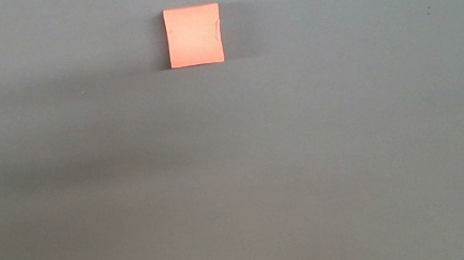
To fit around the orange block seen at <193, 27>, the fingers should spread 6.0 cm.
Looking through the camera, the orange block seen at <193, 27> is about 46.2 cm away.
